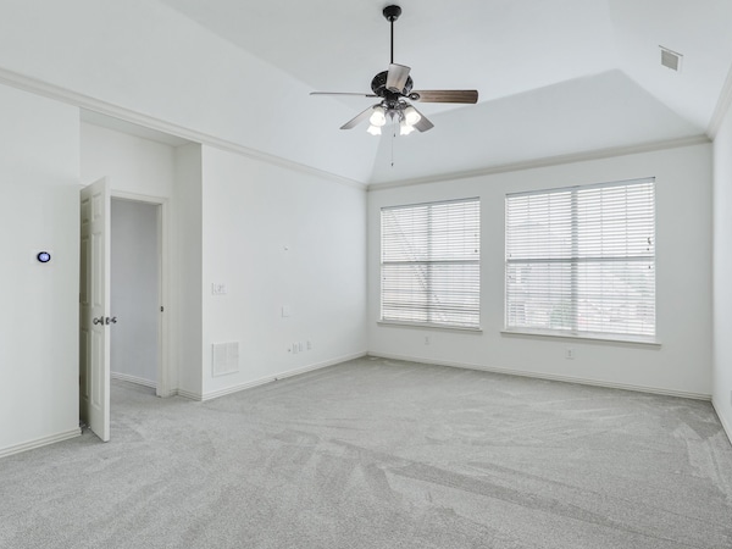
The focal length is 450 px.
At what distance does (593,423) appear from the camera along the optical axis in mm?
3990

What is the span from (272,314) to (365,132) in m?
2.68

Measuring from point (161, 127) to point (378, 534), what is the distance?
386cm

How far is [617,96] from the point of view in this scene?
4639mm

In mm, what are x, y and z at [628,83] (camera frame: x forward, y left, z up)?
(4459, -2569, 1868)

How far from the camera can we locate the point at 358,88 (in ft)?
15.4

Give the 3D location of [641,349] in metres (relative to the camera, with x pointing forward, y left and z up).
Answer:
(5.02, -3.02, -0.82)

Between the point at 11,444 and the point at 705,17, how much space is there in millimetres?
5335

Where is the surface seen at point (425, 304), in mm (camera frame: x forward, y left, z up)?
(6667, -869, -440)

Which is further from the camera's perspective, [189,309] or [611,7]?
[189,309]

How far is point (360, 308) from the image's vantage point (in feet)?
22.9

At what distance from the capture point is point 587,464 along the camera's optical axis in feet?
10.3

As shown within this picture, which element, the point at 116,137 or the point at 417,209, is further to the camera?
the point at 417,209

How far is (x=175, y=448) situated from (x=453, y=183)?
4733 mm

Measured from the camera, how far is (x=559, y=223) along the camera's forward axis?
18.4ft

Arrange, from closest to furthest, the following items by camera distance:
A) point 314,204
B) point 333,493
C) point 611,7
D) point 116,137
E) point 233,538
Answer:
point 233,538 → point 333,493 → point 611,7 → point 116,137 → point 314,204

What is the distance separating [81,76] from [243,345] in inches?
116

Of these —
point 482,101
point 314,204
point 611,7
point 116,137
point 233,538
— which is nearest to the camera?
point 233,538

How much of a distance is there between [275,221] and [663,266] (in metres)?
4.37

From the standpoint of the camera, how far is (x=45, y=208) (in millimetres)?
3396

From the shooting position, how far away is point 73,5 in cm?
299

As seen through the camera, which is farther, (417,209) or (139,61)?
(417,209)

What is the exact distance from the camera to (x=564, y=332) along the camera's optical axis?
556 centimetres
